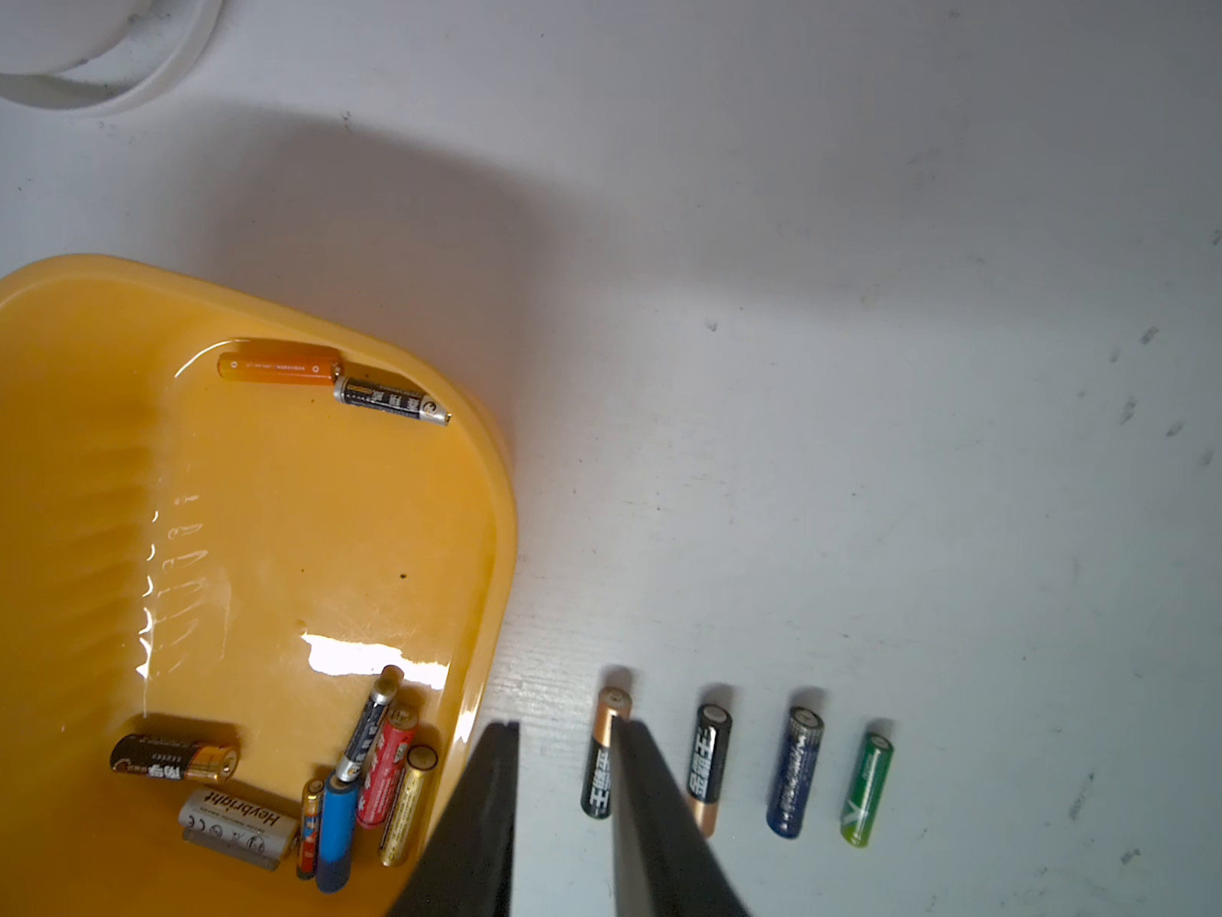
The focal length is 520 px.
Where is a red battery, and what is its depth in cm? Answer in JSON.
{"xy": [386, 762], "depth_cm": 21.1}
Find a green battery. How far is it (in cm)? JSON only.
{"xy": [864, 797], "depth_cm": 20.7}
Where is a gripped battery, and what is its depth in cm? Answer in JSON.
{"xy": [615, 704], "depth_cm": 20.4}
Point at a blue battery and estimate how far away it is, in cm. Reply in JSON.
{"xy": [340, 800], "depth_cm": 21.4}
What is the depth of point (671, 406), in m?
0.19
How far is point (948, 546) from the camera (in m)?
0.20
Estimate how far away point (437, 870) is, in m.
0.06
